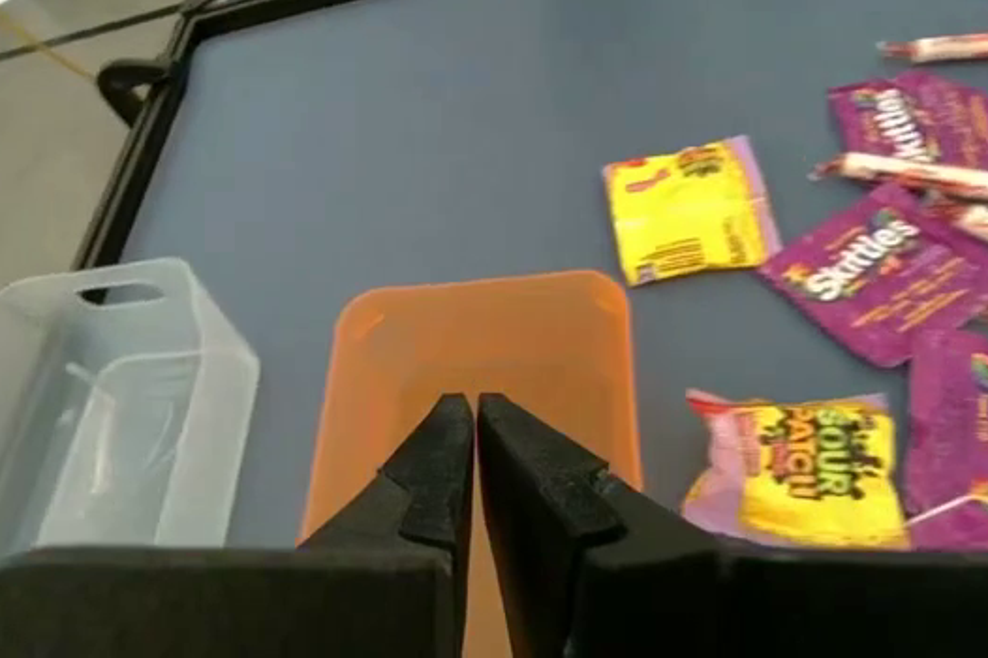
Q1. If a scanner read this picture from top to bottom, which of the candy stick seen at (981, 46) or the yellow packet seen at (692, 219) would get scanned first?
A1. The candy stick

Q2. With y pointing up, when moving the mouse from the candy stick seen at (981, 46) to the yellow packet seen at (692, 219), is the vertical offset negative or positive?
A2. Negative

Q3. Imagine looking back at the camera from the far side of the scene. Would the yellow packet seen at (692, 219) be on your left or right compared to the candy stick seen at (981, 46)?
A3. Right

